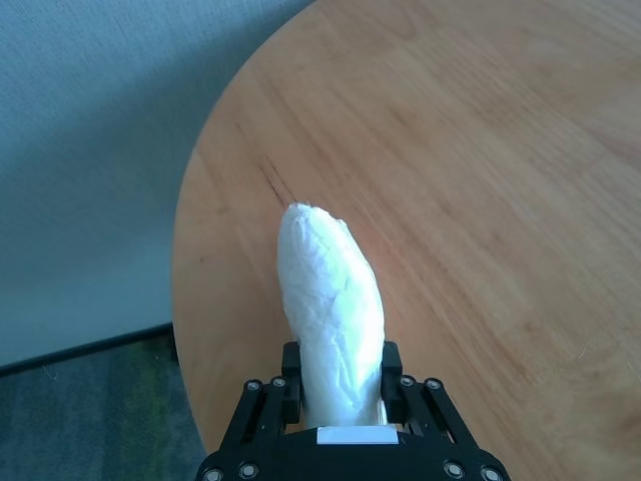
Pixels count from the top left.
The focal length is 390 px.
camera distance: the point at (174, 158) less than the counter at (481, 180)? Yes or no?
no
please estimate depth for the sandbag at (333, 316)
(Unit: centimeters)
about 15.9 centimeters
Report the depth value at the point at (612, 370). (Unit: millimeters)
about 183 millimeters
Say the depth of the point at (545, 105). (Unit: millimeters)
about 266 millimeters
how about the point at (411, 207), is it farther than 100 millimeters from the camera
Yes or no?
yes
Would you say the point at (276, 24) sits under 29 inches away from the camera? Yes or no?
yes
